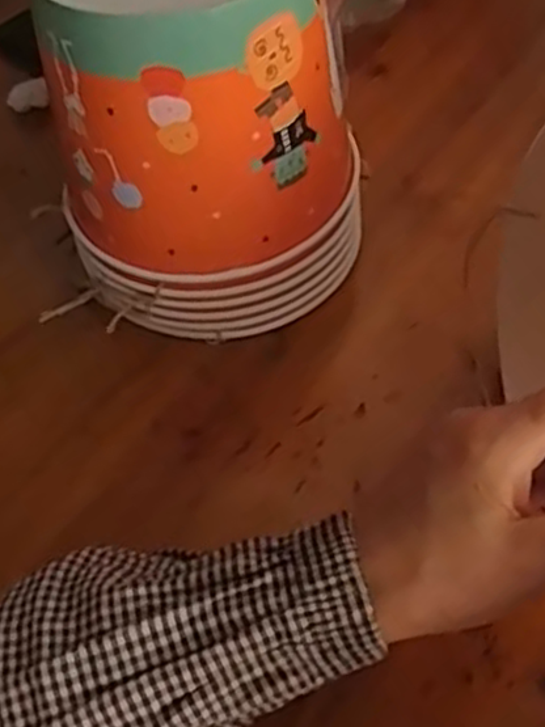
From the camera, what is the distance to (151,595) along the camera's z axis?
0.299 m

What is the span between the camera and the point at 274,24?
356 mm

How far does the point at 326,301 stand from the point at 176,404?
0.339ft

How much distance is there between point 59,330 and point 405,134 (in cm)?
26.1

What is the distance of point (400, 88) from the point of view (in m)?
0.600

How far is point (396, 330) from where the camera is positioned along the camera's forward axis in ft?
1.527

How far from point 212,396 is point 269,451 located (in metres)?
0.045

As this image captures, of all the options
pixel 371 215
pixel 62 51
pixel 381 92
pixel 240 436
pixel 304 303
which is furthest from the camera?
pixel 381 92

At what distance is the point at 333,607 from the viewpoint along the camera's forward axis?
0.288m

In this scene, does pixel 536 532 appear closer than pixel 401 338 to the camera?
Yes

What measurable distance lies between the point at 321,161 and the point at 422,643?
0.230 meters

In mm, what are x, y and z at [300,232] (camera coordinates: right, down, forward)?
(14, -67, 436)

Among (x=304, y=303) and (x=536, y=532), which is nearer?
(x=536, y=532)

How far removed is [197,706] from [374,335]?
232mm

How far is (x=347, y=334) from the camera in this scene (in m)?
0.462

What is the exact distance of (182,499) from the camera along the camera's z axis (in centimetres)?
40.9

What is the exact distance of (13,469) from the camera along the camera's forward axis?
425mm

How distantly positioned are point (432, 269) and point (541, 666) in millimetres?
231

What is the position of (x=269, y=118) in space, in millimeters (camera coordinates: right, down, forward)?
(-1, -110, 383)

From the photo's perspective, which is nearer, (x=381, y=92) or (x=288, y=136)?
(x=288, y=136)

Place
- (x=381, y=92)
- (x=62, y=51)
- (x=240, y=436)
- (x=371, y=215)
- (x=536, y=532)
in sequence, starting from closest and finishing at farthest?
1. (x=536, y=532)
2. (x=62, y=51)
3. (x=240, y=436)
4. (x=371, y=215)
5. (x=381, y=92)

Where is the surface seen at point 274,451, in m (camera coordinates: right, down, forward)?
(0.001, 0.043, 0.421)

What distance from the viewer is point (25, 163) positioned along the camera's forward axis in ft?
1.953
